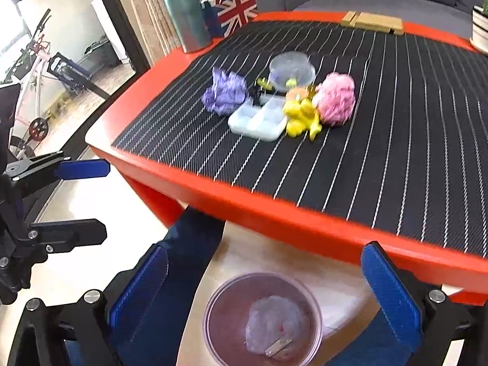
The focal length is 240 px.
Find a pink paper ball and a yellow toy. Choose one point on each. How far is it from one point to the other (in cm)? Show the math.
Pink paper ball: at (333, 100), depth ≈ 20.7 cm
Yellow toy: at (303, 114), depth ≈ 21.7 cm
Offset across the image ≈ 3.0 cm
Depth offset = 21.7 − 20.7 = 1.0 cm
Straight-line distance = √(offset across the image² + depth offset²) = √(3.0² + 1.0²) = 3.2 cm
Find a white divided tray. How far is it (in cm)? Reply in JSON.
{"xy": [266, 121], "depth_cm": 23.4}
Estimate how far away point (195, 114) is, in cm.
29.1
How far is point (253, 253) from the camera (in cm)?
65.3
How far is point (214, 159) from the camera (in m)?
0.232
